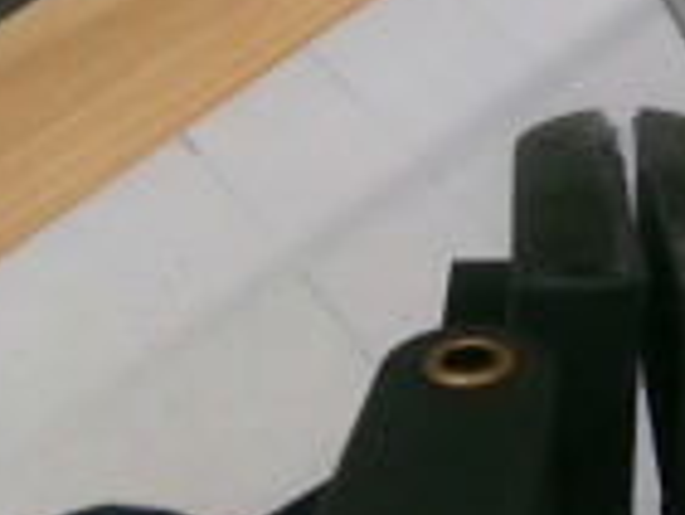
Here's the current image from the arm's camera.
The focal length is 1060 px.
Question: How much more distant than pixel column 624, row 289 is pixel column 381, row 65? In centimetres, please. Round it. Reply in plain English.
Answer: Estimated 13 cm.

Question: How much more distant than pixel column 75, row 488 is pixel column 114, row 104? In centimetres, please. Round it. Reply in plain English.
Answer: Estimated 8 cm.

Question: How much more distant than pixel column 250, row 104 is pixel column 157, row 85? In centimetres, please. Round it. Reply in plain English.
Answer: Estimated 4 cm.

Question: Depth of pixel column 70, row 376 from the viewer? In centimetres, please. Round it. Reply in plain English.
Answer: That's 20 cm.

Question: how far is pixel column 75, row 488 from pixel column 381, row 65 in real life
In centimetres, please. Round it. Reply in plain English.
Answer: It comes to 10 cm.

